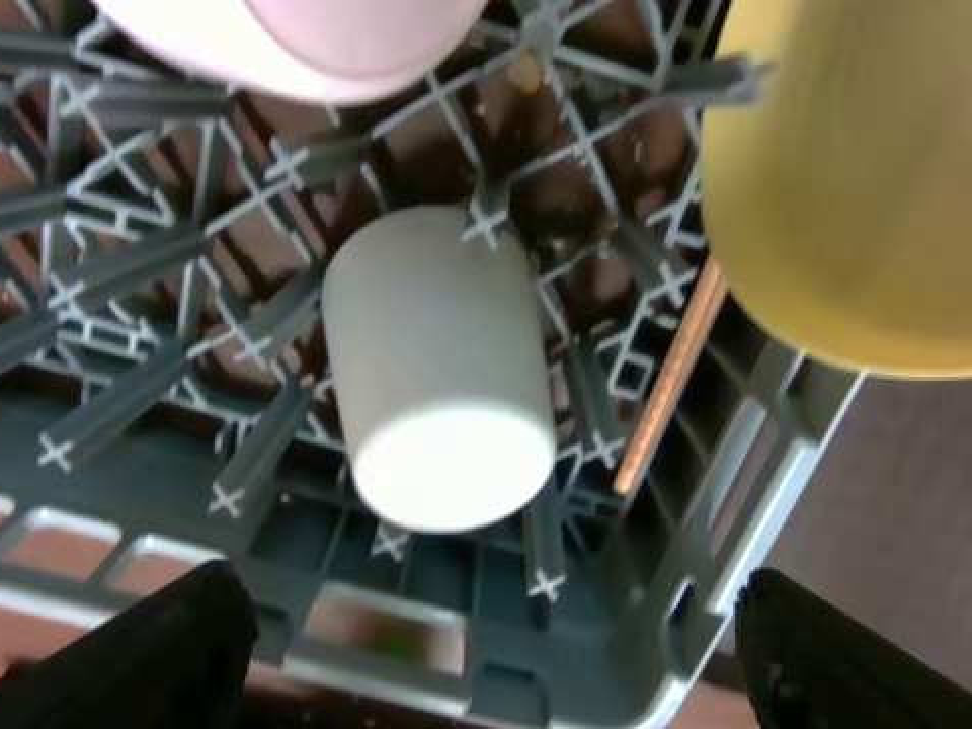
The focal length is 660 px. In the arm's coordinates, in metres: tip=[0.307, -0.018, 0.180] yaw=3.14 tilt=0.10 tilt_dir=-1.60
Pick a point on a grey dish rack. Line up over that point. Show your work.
Grey dish rack: at (43, 385)
Going straight down, the gripper lands at: (488, 391)
Offset right in the image: about -0.197 m
Offset up in the image: about -0.045 m
Image right, in the arm's axes = (cos(yaw), sin(yaw)) = (cos(3.14), sin(3.14)) = (-1.000, 0.002)
Image up, in the arm's axes = (-sin(yaw), cos(yaw)) = (-0.002, -1.000)
Move = offset right * image right + offset up * image up = -0.197 * (-1.000, 0.002) + (-0.045) * (-0.002, -1.000) = (0.197, 0.045) m
Goal = tip + move = (0.307, -0.018) + (0.197, 0.045) = (0.504, 0.027) m
Length of the move = sqrt(0.197^2 + 0.045^2) = 0.202 m
Lined up to begin with (within 0.02 m)? 0.202 >= 0.02, so no
